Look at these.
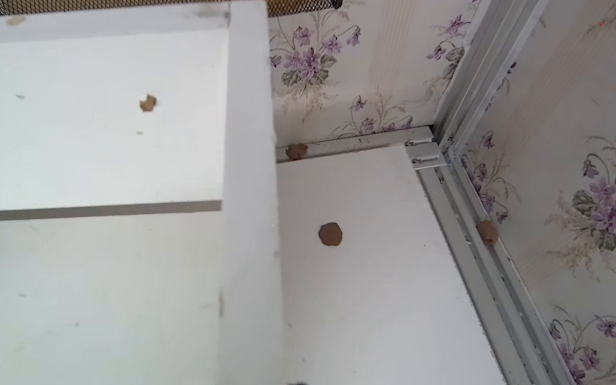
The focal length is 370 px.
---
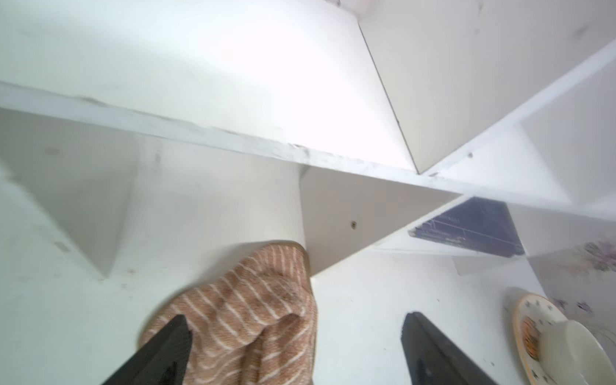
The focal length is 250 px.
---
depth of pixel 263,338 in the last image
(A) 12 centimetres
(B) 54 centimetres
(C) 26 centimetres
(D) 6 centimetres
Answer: (C) 26 centimetres
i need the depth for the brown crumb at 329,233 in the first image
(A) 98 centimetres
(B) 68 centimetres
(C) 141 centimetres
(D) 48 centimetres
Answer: (D) 48 centimetres
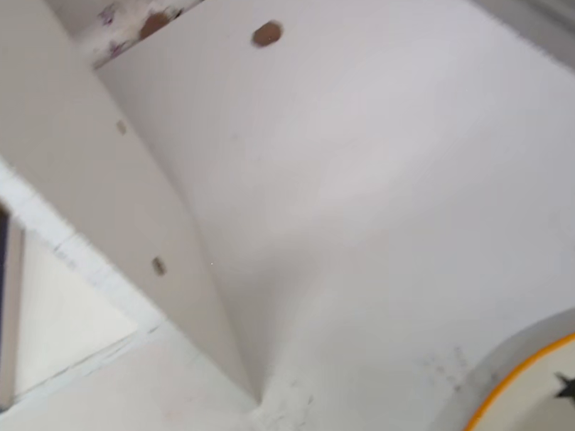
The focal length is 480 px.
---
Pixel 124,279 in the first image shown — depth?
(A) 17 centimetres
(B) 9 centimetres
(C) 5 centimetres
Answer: (A) 17 centimetres
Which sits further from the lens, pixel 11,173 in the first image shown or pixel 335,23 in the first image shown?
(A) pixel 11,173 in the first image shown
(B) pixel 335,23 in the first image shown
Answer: (B) pixel 335,23 in the first image shown
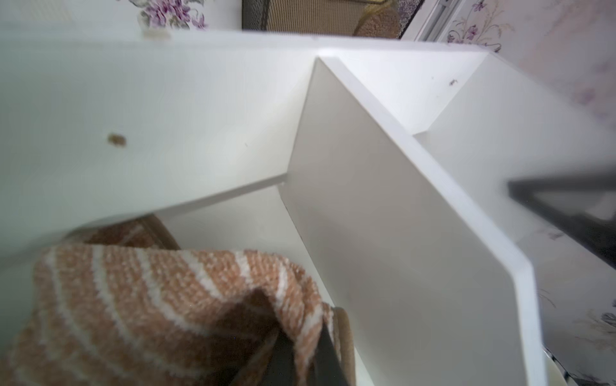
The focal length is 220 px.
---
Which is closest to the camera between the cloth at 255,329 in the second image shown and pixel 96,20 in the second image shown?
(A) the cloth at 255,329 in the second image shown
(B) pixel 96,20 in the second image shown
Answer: (B) pixel 96,20 in the second image shown
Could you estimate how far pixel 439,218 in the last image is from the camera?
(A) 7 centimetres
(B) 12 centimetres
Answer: (A) 7 centimetres
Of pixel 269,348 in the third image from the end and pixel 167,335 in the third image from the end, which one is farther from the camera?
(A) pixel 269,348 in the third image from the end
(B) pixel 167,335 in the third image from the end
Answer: (A) pixel 269,348 in the third image from the end
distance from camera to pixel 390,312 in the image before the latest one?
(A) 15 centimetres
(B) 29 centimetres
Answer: (B) 29 centimetres
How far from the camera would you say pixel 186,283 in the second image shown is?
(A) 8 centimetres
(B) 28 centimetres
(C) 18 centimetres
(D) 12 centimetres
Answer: (B) 28 centimetres
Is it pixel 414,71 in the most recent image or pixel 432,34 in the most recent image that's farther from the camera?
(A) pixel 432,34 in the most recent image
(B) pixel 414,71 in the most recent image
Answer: (A) pixel 432,34 in the most recent image
